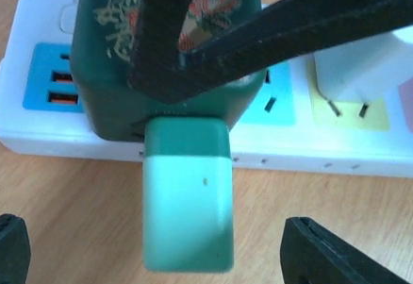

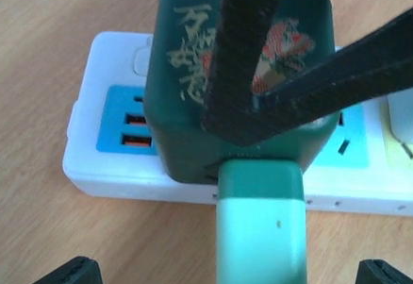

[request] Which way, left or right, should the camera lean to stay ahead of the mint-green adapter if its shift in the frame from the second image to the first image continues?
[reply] left
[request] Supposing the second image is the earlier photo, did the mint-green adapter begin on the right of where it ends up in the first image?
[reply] yes
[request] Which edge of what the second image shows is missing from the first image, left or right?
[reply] left
